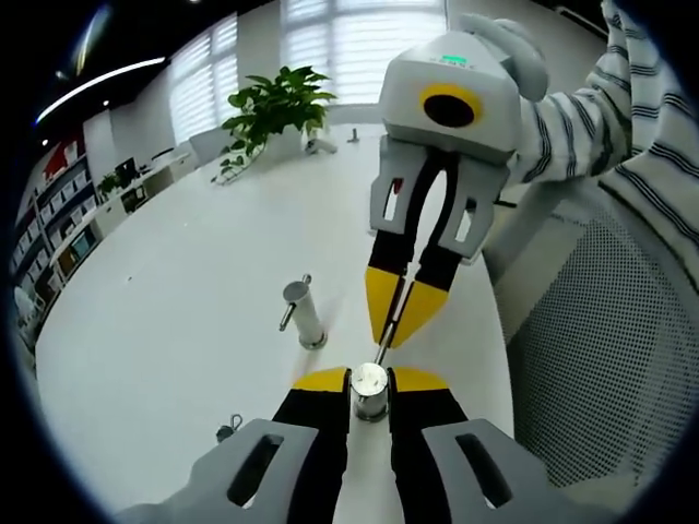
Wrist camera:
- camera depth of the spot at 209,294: 24.3 centimeters
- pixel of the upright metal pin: 370,391
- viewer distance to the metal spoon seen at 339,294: not visible
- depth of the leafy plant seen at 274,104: 55.2 centimeters
